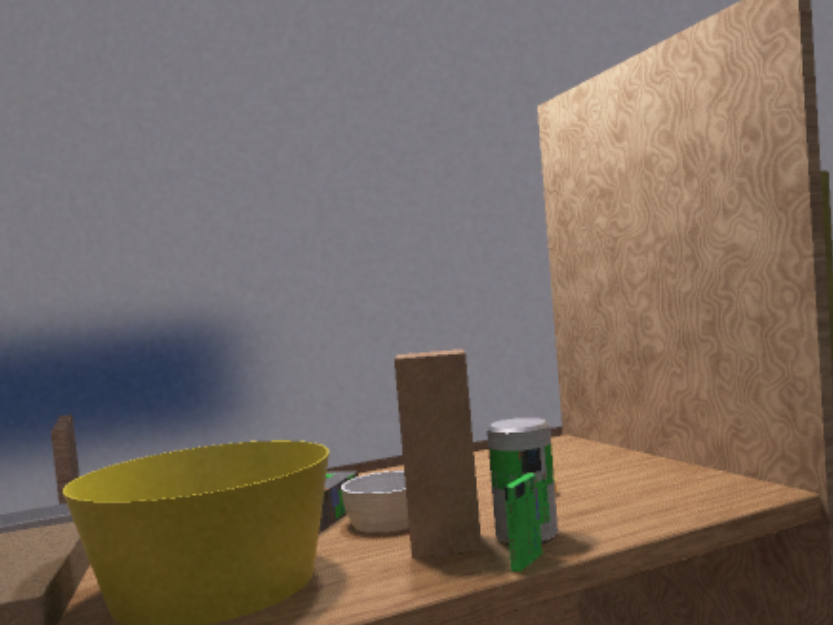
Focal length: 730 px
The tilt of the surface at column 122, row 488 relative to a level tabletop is 78 deg.
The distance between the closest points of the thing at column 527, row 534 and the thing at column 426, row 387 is 5.3 cm.
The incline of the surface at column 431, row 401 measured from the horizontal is 90 deg.
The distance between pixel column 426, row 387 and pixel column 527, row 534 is 17.2 cm.
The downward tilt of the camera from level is 1 deg.
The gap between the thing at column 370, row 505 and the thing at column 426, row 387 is 3.6 cm.
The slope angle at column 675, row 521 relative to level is 0 deg.
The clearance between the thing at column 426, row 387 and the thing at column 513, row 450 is 1.6 cm.
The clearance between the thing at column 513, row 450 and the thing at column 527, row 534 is 1.8 cm.
